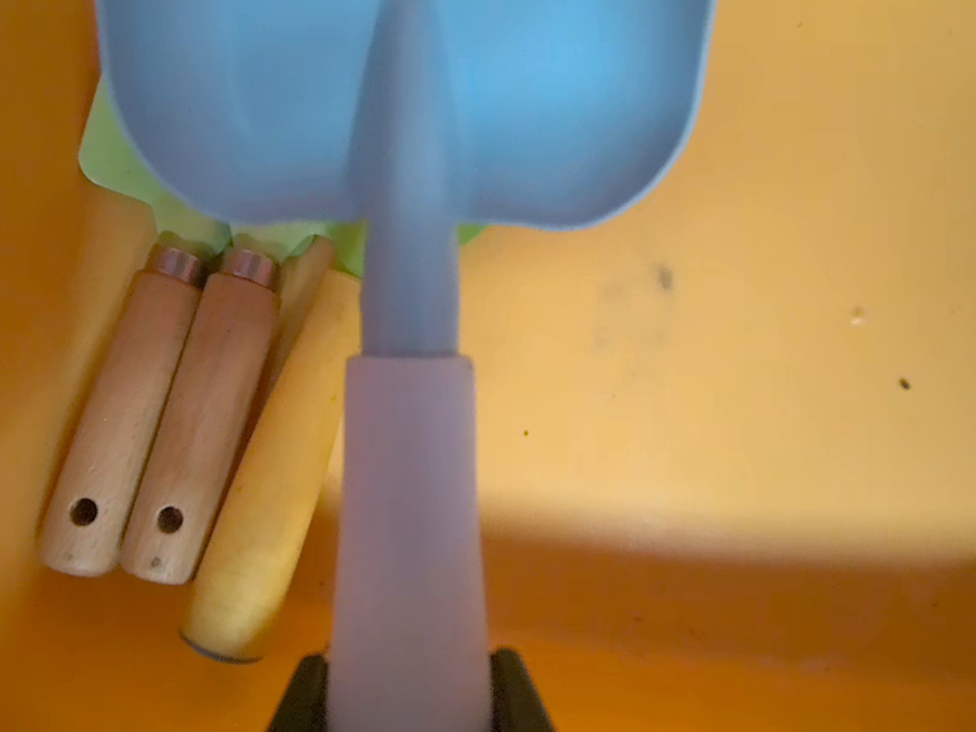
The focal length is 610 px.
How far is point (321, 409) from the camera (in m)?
0.17
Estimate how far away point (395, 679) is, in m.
0.07
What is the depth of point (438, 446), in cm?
8.0
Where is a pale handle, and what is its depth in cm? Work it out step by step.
Location: (131, 388)
Edges: (82, 413), (153, 436)
Size in the image = sqrt((153 - 82)**2 + (436 - 413)**2) = 75 px
Actual size ~ 1.9 cm
Depth = focal length * actual size / size in the image = 610 * 1.9 / 75 = 15.5 cm
